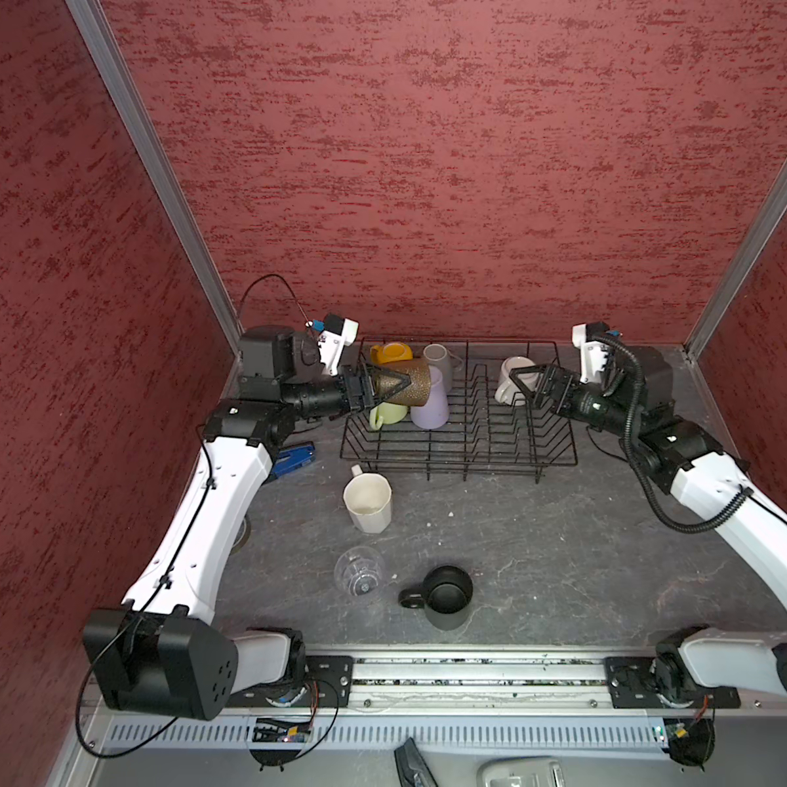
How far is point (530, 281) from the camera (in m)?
1.120
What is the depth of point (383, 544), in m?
0.904
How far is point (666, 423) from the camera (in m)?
0.606
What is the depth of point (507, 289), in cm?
113.1
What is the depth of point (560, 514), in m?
0.948
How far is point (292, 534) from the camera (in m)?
0.915
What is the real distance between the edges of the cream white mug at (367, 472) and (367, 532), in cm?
10.7
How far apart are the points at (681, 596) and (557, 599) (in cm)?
22.2
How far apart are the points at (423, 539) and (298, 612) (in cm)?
25.0
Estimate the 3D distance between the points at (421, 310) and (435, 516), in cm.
51.7
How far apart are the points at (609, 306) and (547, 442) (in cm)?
40.5
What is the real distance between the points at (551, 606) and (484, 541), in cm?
16.2
